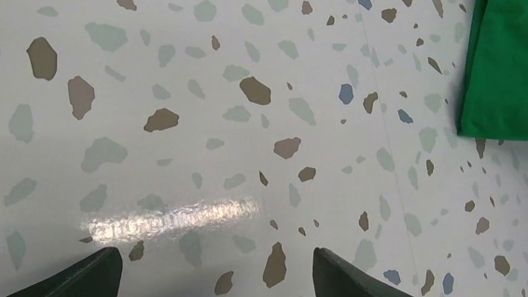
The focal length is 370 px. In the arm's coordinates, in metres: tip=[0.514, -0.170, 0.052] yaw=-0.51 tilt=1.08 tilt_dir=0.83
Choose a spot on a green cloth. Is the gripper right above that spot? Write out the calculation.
Green cloth: pixel (495, 80)
Spot straight below the gripper: (187, 257)
Gap right in the picture ≈ 0.259 m
Gap up in the picture ≈ 0.147 m
Picture right, in the arm's axes = (cos(yaw), sin(yaw)) = (cos(-0.51), sin(-0.51)) = (0.873, -0.488)
Picture up, in the arm's axes = (-sin(yaw), cos(yaw)) = (0.488, 0.873)
Move = gap right · picture right + gap up · picture up = 0.259 · (0.873, -0.488) + 0.147 · (0.488, 0.873) = (0.298, 0.002) m
Target = tip + move = (0.514, -0.170) + (0.298, 0.002) = (0.812, -0.168) m
Length of the move = √(0.298² + 0.002²) = 0.298 m
Lined up (within 0.02 m)? 0.298 ≥ 0.02, so no
